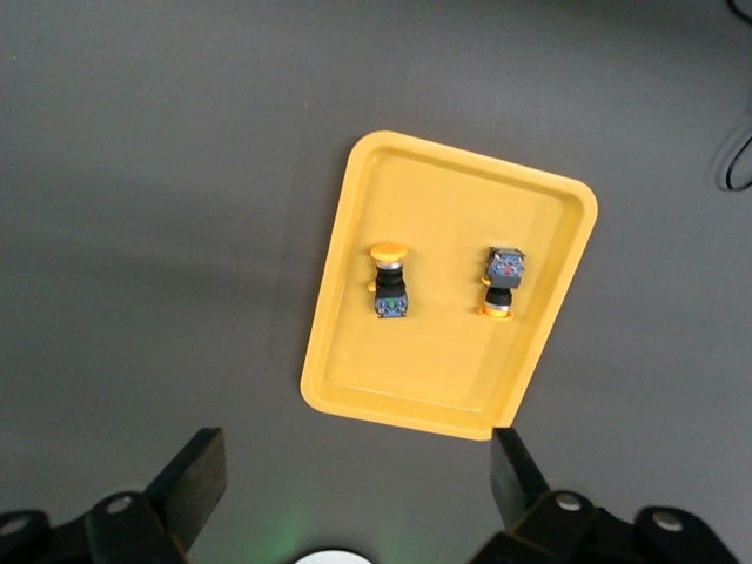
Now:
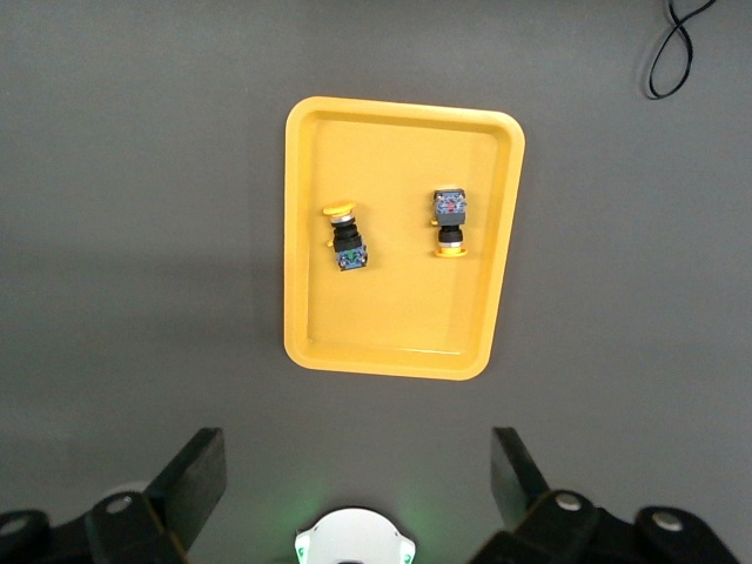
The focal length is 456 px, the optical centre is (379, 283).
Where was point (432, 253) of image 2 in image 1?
[474, 309]
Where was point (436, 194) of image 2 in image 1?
[494, 253]
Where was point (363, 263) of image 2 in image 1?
[403, 313]
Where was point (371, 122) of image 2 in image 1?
[439, 166]
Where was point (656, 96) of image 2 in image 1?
[728, 188]
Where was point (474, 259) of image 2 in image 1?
[515, 321]
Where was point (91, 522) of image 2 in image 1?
on the gripper
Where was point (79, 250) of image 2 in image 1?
[75, 251]
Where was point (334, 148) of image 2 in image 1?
[392, 186]
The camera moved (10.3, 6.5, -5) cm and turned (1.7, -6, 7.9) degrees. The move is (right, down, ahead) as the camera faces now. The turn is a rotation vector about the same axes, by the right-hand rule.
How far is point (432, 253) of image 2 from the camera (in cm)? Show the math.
Same point in image 1: (474, 309)
Lens distortion: small
Corrected for the turn = (474, 309) rotated by (-1.7, 6, -7.9) degrees = (529, 306)
Parallax in x = 529 - 432 = 97 px
Pixels from centre = 529 - 379 = 150 px
Depth = (focal length * move right - pixels from centre * move ahead) / parallax = (456 * 10.3 - 150 * (-5)) / 97 = (4696.8 - (-750)) / 97 = 5446.8 / 97 = 56.2 cm
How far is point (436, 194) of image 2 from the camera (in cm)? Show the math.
Same point in image 1: (494, 253)
Lens distortion: small
Corrected for the turn = (494, 253) rotated by (-1.7, 6, -7.9) degrees = (541, 246)
Parallax in x = 541 - 436 = 105 px
Pixels from centre = 541 - 379 = 162 px
Depth = (focal length * move right - pixels from centre * move ahead) / parallax = (456 * 10.3 - 162 * (-5)) / 105 = (4696.8 - (-810)) / 105 = 5506.8 / 105 = 52.4 cm
